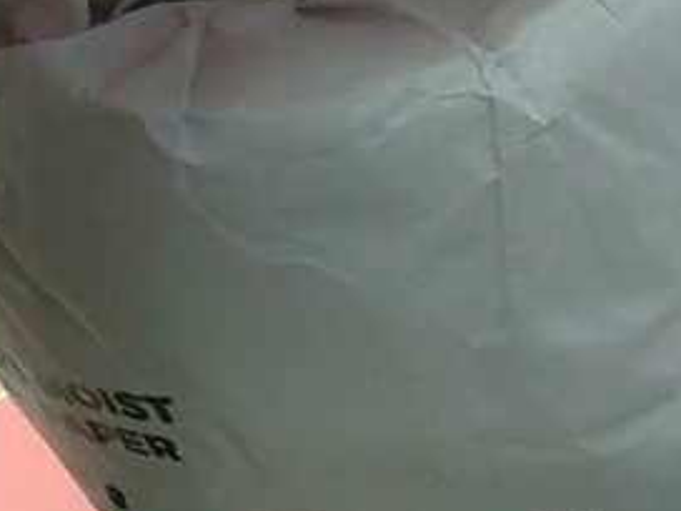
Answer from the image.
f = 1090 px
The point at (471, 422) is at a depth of 9.9 centimeters.
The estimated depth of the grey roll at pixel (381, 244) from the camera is 8.6 centimeters.
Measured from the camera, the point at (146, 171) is 8.0 centimeters away.
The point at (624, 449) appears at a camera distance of 10.8 centimeters.
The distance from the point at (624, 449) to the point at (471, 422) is 1.9 centimeters.
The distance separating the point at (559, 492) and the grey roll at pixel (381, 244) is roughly 3.8 centimeters.
